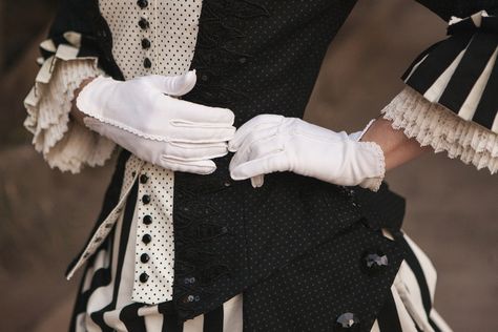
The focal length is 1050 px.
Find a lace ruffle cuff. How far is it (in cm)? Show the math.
Location: (58, 107)
Opposite edges: (52, 40), (70, 171)
Apparent span = sqrt((70 - 52)^2 + (171 - 40)^2) = 132 px
Actual span ≈ 18.5 cm
Depth = focal length * actual span / apparent span = 1050 * 18.5 / 132 = 147.2 cm
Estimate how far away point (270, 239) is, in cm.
126.7
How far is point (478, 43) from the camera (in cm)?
117.8
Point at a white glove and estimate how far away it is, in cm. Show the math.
Location: (159, 120)
Opposite edges: (79, 95), (226, 145)
Apparent span = sqrt((226 - 79)^2 + (145 - 95)^2) = 155 px
Actual span ≈ 18.7 cm
Depth = focal length * actual span / apparent span = 1050 * 18.7 / 155 = 126.7 cm
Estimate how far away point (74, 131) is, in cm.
150.9
